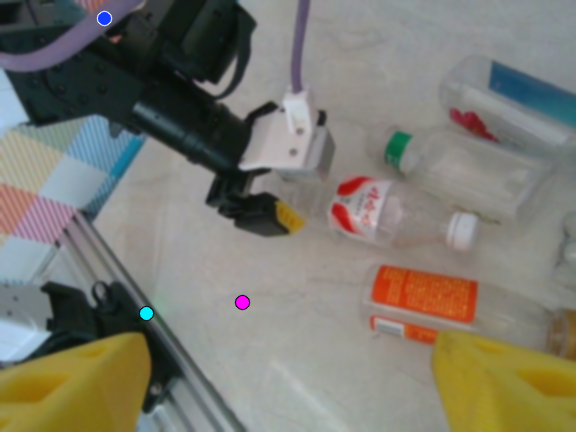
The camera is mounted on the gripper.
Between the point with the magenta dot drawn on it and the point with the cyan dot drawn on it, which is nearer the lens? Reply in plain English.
Should be the point with the magenta dot drawn on it.
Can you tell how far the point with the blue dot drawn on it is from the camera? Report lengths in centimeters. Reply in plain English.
Approximately 19.1 cm.
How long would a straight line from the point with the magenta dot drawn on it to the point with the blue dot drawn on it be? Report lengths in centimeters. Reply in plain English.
Around 31.8 cm, point to point.
